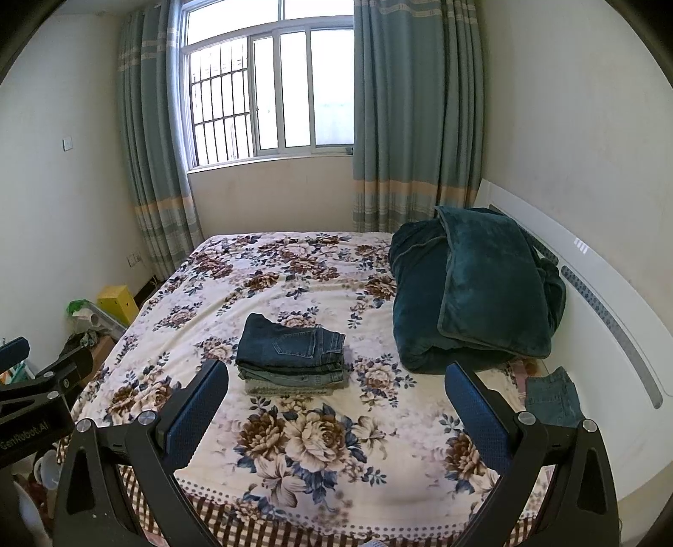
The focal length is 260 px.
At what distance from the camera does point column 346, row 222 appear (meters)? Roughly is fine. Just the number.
1.9
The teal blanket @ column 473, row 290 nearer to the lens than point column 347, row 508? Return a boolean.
False
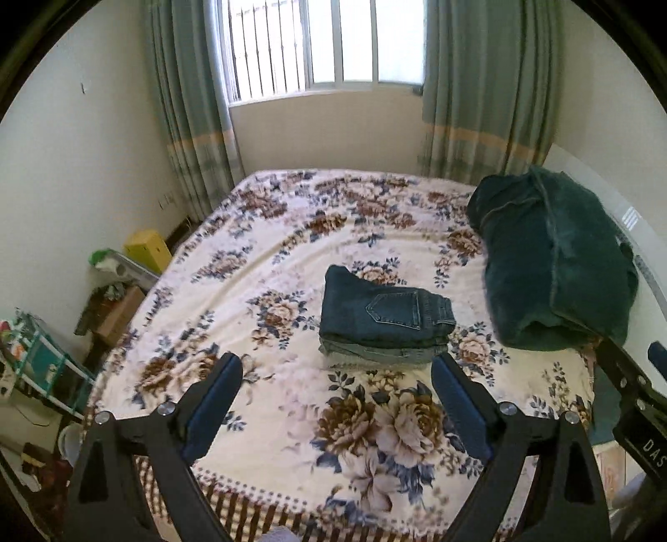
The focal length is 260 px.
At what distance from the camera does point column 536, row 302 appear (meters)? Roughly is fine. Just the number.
0.5
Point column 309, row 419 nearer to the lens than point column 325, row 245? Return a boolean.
True
